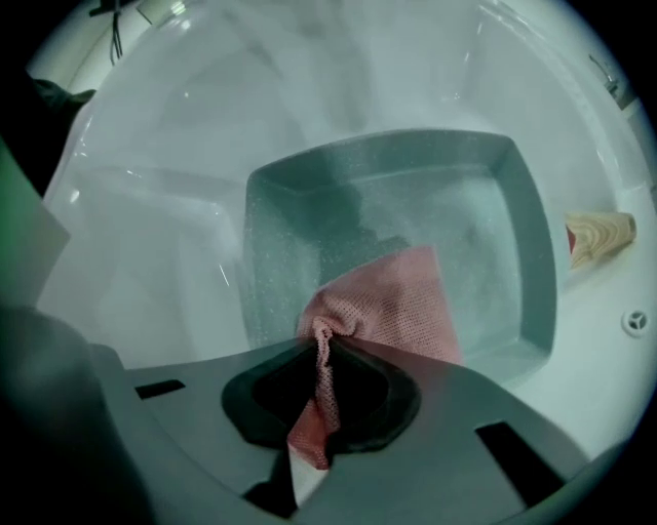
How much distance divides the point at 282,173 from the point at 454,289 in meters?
0.152

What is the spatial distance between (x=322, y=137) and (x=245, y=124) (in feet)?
0.226

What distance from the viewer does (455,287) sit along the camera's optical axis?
0.293 feet

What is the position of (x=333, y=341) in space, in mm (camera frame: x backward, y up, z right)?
(-94, -53, 4)

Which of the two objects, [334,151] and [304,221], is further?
[304,221]

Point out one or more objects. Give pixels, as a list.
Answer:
- pink mesh scrubber (395, 303)

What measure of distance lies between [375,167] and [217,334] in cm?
21.0

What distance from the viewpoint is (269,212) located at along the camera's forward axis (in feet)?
0.356

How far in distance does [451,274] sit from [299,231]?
11.9 cm

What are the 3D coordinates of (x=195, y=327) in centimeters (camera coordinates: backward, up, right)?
(-13.5, -7.4, -14.6)

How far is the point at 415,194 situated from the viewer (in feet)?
0.334

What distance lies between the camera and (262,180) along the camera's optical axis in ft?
0.341

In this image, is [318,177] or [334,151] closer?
[334,151]

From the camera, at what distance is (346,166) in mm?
107

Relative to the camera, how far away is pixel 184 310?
0.437 ft

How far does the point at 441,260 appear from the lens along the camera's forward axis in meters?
0.094

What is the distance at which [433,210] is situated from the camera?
9.7cm
